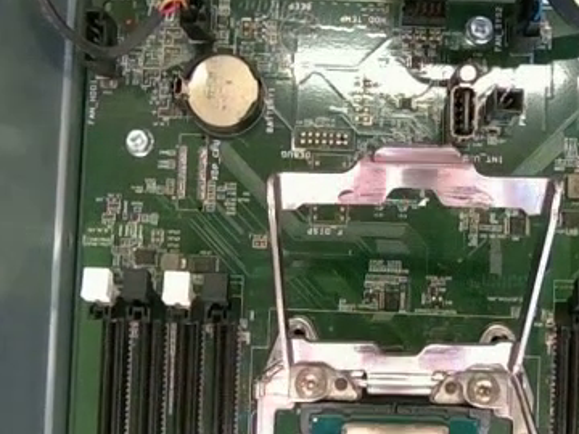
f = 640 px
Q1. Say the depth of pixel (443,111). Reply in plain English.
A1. The depth is 0.178 metres.

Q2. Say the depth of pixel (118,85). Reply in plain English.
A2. The depth is 0.188 metres.

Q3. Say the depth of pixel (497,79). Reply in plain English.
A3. The depth is 0.177 metres.

